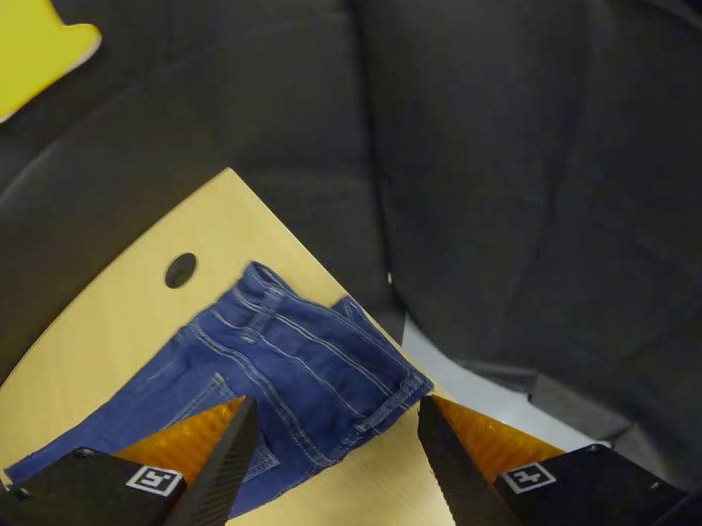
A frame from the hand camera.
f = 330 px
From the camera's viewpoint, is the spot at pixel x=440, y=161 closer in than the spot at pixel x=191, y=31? no
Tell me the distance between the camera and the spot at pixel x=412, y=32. Looks like 27.1 cm.
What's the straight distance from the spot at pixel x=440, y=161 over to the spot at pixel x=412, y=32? Close to 19.2 cm.
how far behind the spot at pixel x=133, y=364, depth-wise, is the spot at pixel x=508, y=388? Around 40.1 cm deeper.
